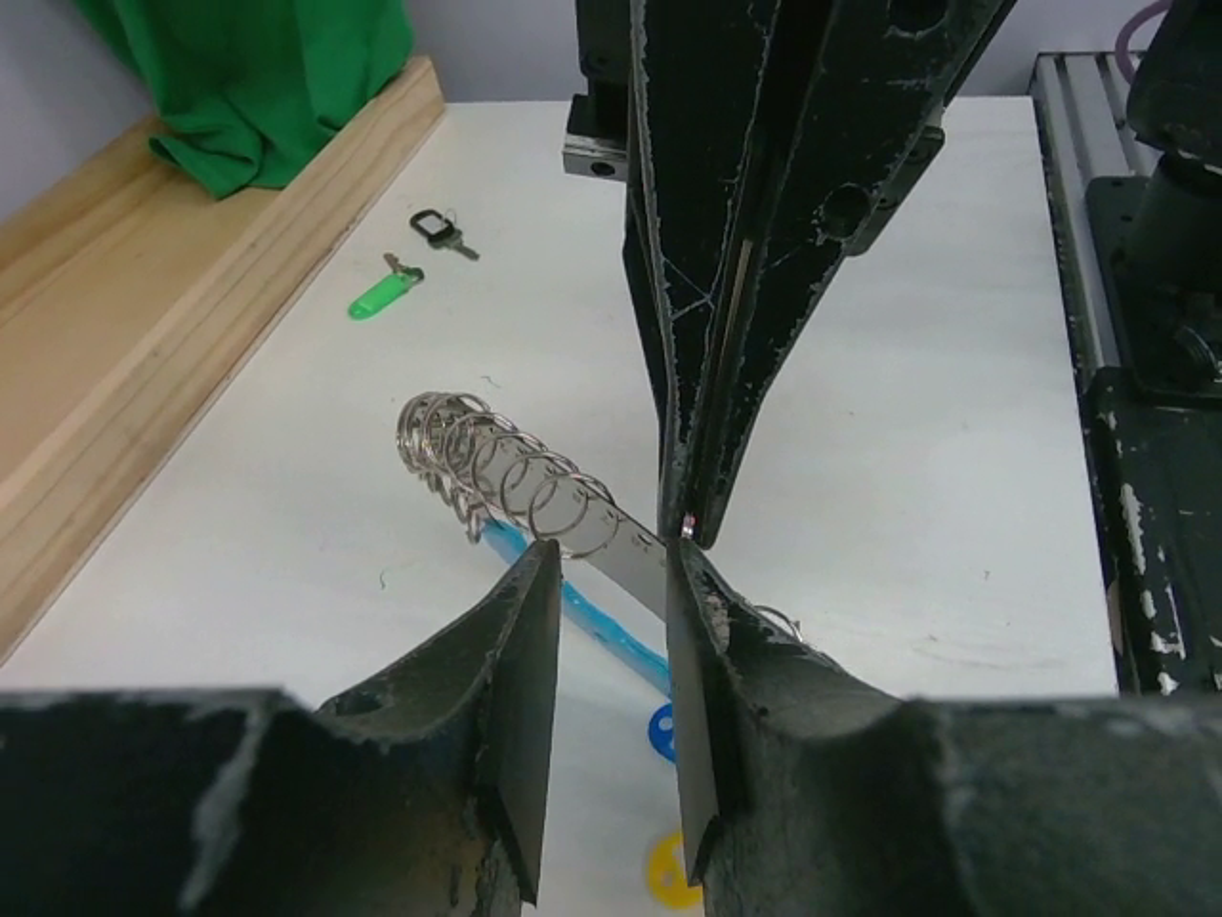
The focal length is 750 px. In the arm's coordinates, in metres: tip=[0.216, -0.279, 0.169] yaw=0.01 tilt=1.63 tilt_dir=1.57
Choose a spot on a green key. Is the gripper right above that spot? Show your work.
Green key: at (405, 277)
Spot straight below the gripper: (692, 810)
Gap right in the image ~ -0.170 m
Gap up in the image ~ 0.349 m
Image right, in the arm's axes = (cos(yaw), sin(yaw)) = (cos(0.01), sin(0.01)) = (1.000, 0.010)
Image up, in the arm's axes = (-sin(yaw), cos(yaw)) = (-0.010, 1.000)
Move = gap right * image right + gap up * image up = -0.170 * (1.000, 0.010) + 0.349 * (-0.010, 1.000) = (-0.173, 0.347) m
Target = tip + move = (0.216, -0.279) + (-0.173, 0.347) = (0.043, 0.068) m
Length of the move = sqrt((-0.173)**2 + 0.347**2) = 0.388 m
Lined up (within 0.02 m)? 0.388 >= 0.02, so no
